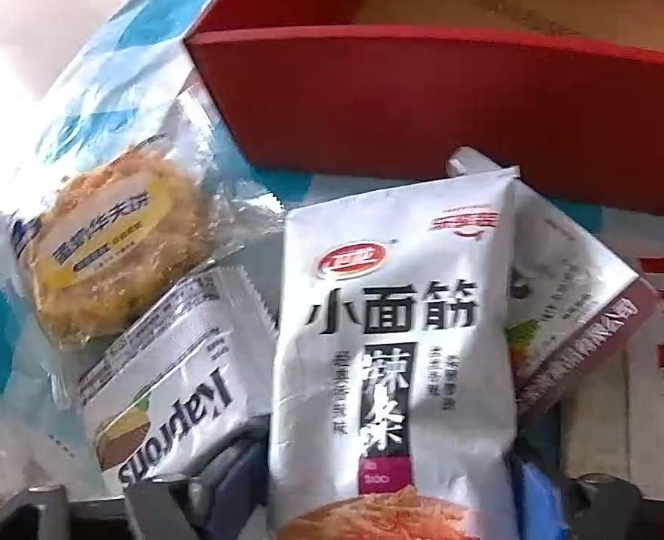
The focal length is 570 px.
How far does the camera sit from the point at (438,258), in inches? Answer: 5.8 inches
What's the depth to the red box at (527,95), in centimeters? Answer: 15.8 centimeters
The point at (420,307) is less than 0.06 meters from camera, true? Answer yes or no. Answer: no
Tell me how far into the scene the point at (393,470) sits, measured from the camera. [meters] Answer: 0.127 meters
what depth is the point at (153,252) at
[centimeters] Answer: 19.4 centimeters
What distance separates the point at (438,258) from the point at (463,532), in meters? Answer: 0.069 meters
